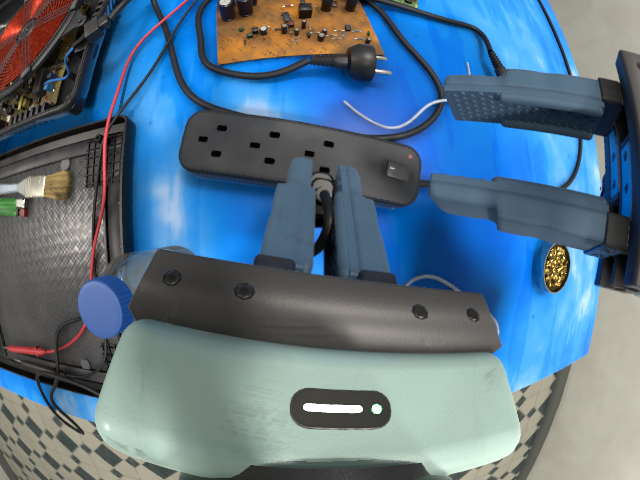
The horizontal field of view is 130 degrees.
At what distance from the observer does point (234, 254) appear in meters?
0.22

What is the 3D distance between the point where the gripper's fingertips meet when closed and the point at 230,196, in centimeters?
9.5

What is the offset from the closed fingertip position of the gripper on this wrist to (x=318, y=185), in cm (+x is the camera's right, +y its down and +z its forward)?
(-0.1, 0.4, -1.6)

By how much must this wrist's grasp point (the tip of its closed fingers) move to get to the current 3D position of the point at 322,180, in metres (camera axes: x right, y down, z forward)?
(0.001, 0.001, -0.016)

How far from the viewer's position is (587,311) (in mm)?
277

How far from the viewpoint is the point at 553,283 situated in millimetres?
246

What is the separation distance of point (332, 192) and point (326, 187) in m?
0.01

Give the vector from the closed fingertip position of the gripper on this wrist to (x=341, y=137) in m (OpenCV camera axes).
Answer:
(0.015, -0.042, 0.038)

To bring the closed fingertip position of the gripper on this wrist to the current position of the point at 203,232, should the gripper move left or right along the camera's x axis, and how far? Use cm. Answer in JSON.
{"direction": "left", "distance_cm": 9.3}

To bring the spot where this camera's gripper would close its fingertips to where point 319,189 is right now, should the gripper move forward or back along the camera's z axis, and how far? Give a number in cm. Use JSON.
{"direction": "back", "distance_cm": 2.6}

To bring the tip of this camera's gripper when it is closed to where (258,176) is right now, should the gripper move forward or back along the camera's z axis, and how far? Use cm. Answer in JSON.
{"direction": "forward", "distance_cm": 3.3}

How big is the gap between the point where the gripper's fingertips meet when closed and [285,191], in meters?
0.04

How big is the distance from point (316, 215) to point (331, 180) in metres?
0.02

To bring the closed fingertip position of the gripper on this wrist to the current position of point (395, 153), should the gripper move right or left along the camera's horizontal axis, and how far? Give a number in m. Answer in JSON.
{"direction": "right", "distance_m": 0.055}

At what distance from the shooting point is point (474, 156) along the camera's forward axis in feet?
0.79

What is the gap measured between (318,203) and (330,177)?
0.02m

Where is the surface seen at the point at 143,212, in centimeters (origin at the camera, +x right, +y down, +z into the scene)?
(-14.9, -2.3, 20.5)

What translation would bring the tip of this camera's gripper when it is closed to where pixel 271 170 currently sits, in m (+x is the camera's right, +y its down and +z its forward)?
(-0.033, -0.016, 0.033)

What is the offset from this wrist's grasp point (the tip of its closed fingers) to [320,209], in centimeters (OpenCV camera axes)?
(0.0, 1.6, -1.5)

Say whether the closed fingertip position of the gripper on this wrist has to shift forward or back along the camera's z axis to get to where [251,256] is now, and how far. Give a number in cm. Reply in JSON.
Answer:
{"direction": "forward", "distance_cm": 6.7}
